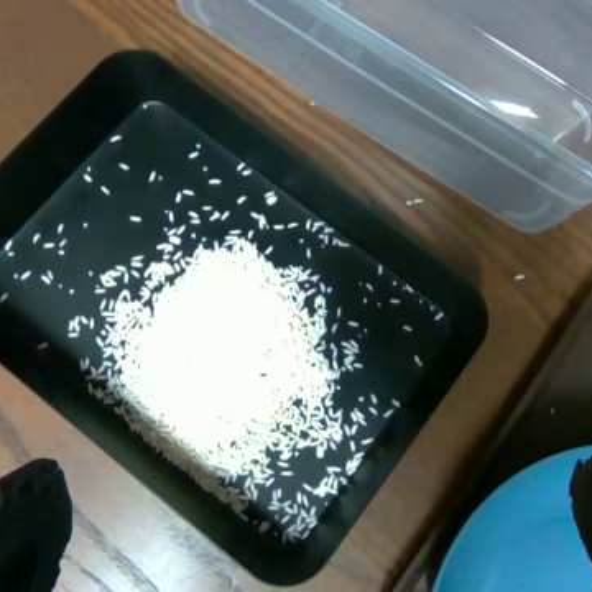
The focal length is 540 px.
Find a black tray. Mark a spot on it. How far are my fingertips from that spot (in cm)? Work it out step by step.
Where the fingertips would meet: pixel (313, 486), depth ≈ 9.5 cm
Black tray: pixel (137, 97), depth ≈ 34.0 cm
Ahead = object depth − fingertip depth = 34.0 − 9.5 = 24.5 cm
Right of the fingertips ≈ -11.5 cm
Down from the fingertips ≈ -16.1 cm
Total distance = √(ahead² + right² + down²) = √(24.5² + (-11.5)² + (-16.1)²) = 31.5 cm
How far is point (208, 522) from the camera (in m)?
0.284
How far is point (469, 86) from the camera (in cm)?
36.8
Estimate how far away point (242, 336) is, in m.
0.318
